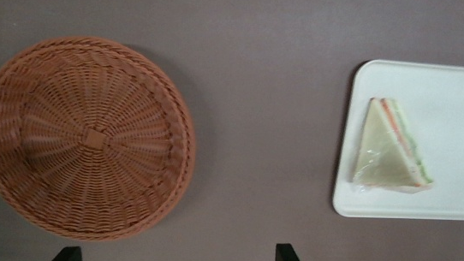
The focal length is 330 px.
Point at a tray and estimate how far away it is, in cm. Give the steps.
Pixel: (448, 102)
Edge pixels: (414, 217), (419, 63)
Size in pixels = √((419 − 414)² + (217 − 63)²) = 154 px
Actual size ≈ 27.0 cm
Depth = focal length × actual size ÷ size in pixels = 330 × 27.0 ÷ 154 = 57.9 cm
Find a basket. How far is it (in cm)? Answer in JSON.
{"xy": [86, 143], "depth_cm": 50.0}
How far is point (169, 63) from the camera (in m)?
0.487
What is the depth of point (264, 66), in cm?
49.9
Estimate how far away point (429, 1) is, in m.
0.493
